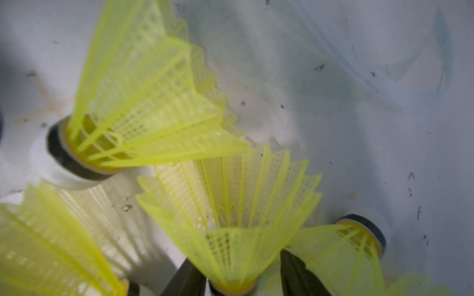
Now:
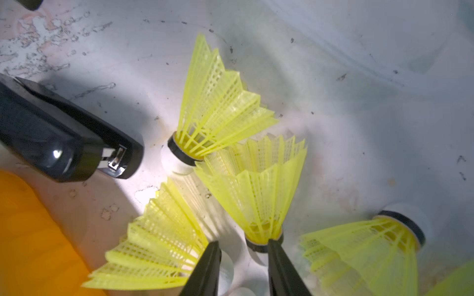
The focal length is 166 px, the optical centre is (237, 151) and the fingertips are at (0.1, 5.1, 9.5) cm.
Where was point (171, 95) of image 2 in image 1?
[64, 39]
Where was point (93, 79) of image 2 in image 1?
out of view
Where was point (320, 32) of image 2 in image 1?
[303, 3]
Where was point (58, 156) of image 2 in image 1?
out of view
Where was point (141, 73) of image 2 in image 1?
out of view
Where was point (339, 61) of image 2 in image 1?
[319, 46]
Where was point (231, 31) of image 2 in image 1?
out of view
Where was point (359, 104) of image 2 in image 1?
[332, 104]
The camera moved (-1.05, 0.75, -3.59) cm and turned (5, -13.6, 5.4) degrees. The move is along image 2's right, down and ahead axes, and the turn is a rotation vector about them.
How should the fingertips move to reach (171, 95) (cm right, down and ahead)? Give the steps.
In image 1: (64, 39)
Lens distortion: small
Without the rotation = (64, 39) rotated by (-5, 13.6, -5.4) degrees = (129, 88)
Shift in x = 129 - 171 = -42 px
Pixels from centre = 129 - 237 = -108 px
Depth = (focal length * move right - pixels from centre * move ahead) / shift = (166 * (-1.05) - (-108) * (-3.59)) / (-42) = (-174.3 - 387.72) / (-42) = -562.02 / (-42) = 13.4 cm
Right of the camera: about -5.3 cm
Down from the camera: about -4.2 cm
From the fingertips = (right, down, depth) - fingertips = (-5.3, -4.2, 13.4) - (0.1, 5.1, 9.5) = (-5.4, -9.3, 3.9) cm
If I closed now, would that point be between the fingertips? no
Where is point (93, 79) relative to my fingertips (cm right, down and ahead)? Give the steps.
In image 1: out of view, so can't triangulate
Estimated depth: about 13.7 cm
Right of the camera: about -11.9 cm
Down from the camera: about -5.5 cm
From the fingertips = (right, down, depth) - fingertips = (-11.9, -5.5, 13.7) - (0.1, 5.1, 9.5) = (-12.0, -10.6, 4.2) cm
If I closed now, would that point be between the fingertips? no
